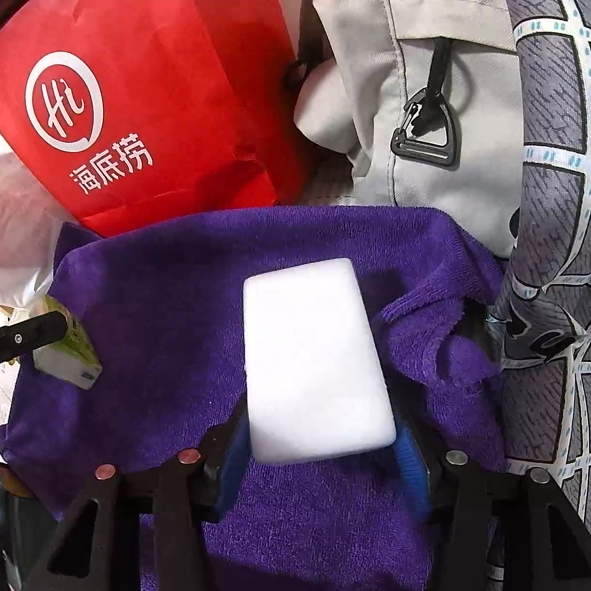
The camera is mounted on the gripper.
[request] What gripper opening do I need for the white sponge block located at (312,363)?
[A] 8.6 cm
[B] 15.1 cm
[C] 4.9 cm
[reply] C
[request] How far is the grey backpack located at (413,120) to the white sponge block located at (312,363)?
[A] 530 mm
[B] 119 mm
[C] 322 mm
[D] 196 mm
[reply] B
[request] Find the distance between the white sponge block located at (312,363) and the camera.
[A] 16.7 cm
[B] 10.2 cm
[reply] B
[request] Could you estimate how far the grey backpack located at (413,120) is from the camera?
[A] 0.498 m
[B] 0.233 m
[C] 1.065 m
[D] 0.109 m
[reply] D
